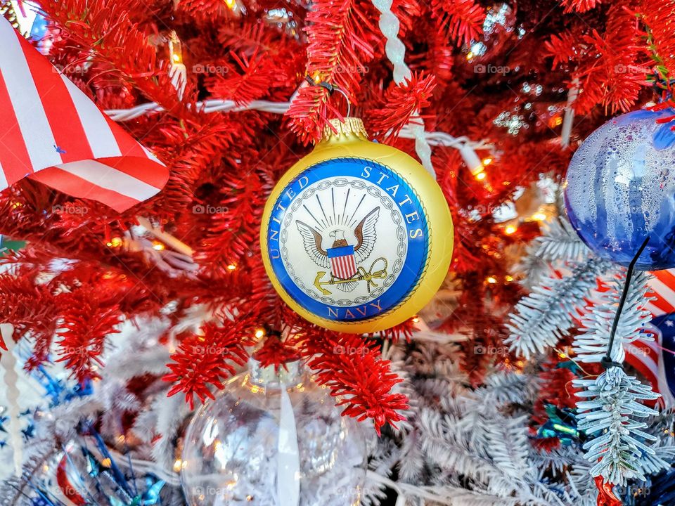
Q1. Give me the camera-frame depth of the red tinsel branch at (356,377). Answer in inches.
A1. about 8.9 inches

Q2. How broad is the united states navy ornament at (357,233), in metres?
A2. about 0.077 metres

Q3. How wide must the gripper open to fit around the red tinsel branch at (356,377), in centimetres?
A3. about 2.9 centimetres

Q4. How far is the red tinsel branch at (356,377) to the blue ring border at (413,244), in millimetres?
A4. about 65 millimetres

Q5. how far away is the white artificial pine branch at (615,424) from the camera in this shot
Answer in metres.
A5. about 0.216 metres

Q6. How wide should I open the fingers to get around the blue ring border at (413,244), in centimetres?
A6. about 6.7 centimetres

